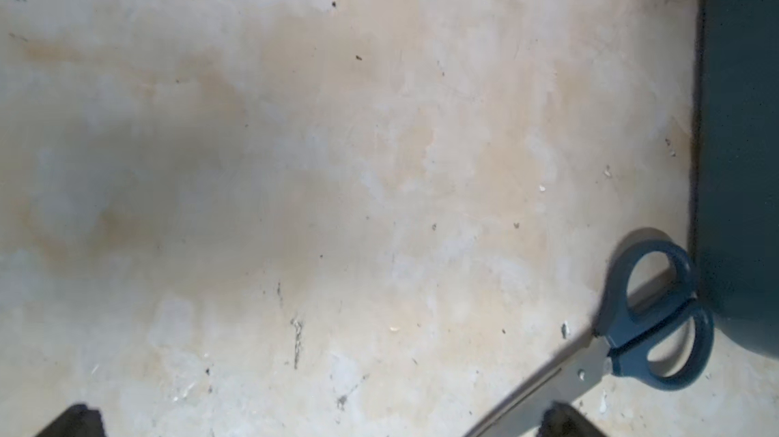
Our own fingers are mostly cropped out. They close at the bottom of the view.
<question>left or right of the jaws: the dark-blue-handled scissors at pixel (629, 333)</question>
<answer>Confirmed: right.</answer>
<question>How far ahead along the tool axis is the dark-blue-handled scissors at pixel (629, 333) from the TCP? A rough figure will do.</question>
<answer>4 in in the pointing direction.</answer>
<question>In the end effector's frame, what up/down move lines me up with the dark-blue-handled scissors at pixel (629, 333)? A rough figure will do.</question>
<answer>It's 3 in down.</answer>
